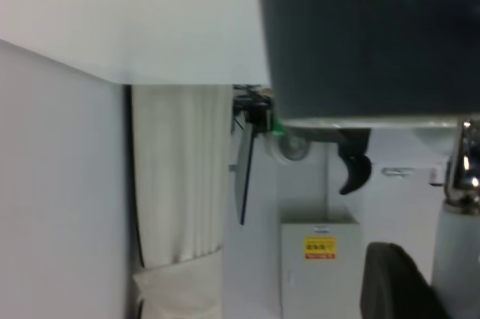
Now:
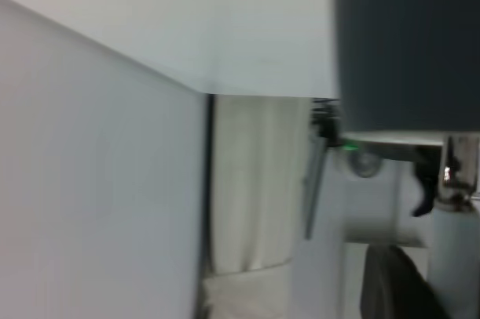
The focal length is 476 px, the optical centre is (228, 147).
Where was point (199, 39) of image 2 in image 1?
[96, 26]
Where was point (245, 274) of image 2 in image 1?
[177, 266]
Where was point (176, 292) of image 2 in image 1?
[104, 292]
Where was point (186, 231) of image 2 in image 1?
[111, 228]
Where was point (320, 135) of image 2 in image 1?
[247, 121]
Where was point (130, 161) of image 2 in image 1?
[37, 160]
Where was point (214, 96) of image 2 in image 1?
[130, 86]
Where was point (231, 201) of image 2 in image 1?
[157, 194]
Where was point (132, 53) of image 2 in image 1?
[27, 44]
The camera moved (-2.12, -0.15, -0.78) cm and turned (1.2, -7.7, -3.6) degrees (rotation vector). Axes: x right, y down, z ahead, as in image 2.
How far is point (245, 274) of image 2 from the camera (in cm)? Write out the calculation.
In image 1: (177, 266)
Lens distortion: small
Without the rotation = (177, 266) rotated by (-1.2, 7.7, 3.6) degrees = (233, 274)
Shift in x = 233 - 245 = -12 px
Pixels from centre = 233 - 228 = 5 px
Depth = (focal length · move right - pixels from centre · move ahead) / shift = (476 · (-2.12) - 5 · (-0.78)) / (-12) = (-1009.12 - (-3.9)) / (-12) = -1005.22 / (-12) = 83.8 cm
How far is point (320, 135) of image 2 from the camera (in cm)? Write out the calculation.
In image 1: (247, 121)
Lens distortion: small
Without the rotation = (247, 121) rotated by (-1.2, 7.7, 3.6) degrees = (313, 134)
Shift in x = 313 - 320 = -7 px, too small to triangulate
Estimated depth ≈ 214.8 cm
